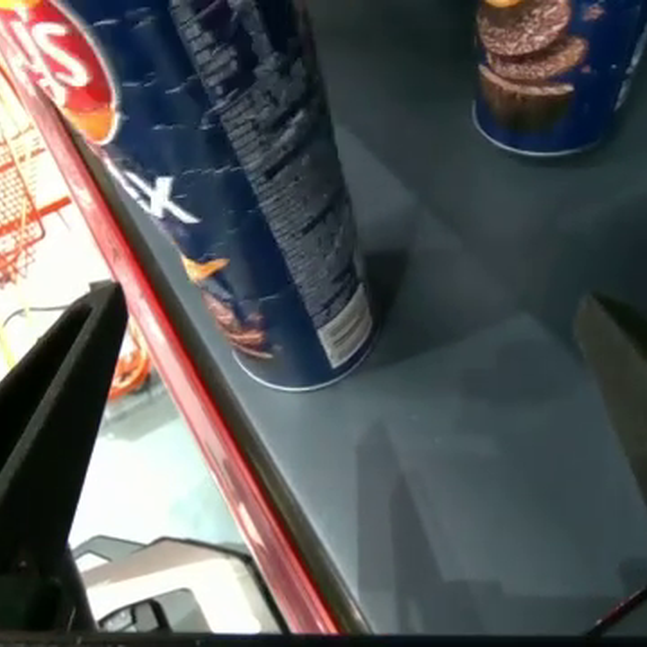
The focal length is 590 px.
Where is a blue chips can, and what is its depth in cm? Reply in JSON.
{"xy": [558, 45], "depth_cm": 24.1}
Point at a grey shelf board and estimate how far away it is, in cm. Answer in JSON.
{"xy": [450, 464], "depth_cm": 23.1}
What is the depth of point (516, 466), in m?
0.227
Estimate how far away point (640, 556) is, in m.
0.205
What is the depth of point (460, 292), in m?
0.268
